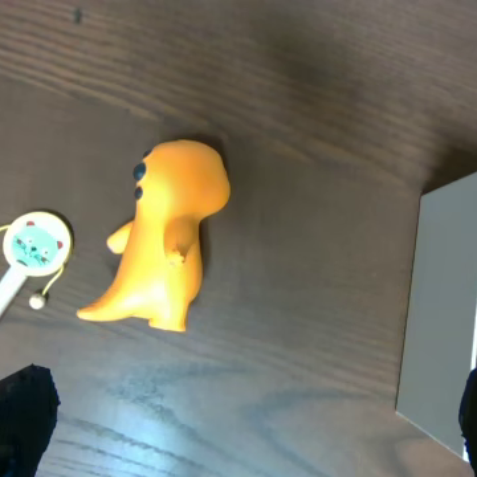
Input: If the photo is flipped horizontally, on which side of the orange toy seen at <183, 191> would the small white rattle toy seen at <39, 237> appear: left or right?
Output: right
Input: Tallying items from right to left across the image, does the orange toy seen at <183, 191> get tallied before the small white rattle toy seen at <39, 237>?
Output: yes
